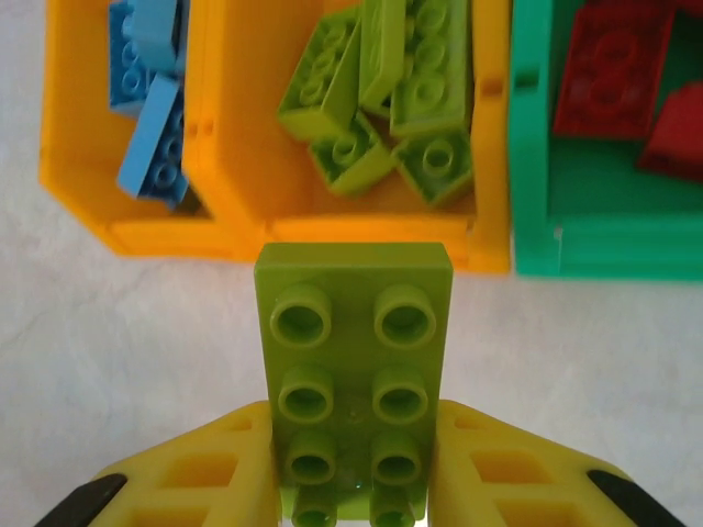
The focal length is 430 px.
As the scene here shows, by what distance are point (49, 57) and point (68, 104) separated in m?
0.025

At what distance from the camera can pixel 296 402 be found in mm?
81

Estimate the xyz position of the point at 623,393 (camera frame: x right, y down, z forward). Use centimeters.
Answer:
(11.5, 5.3, 17.7)

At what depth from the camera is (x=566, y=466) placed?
63mm

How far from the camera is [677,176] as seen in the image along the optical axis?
16.5 cm

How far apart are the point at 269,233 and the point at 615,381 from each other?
163 mm

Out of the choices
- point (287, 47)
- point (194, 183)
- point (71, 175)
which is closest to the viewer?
point (194, 183)

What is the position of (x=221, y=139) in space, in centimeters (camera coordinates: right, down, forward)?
(-5.2, -5.2, 17.8)

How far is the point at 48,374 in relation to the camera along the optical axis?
1.183 feet

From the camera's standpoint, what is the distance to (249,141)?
192 mm

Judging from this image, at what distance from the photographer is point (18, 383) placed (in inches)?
15.04

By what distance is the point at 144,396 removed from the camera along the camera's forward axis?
1.008ft

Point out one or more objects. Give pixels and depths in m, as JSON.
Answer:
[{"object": "lime brick", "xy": [352, 331], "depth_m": 0.076}]

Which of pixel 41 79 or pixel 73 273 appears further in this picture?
pixel 41 79

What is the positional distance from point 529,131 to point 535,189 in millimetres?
20

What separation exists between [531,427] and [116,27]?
0.308 meters

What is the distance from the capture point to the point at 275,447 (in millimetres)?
78

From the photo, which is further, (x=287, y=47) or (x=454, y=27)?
(x=287, y=47)
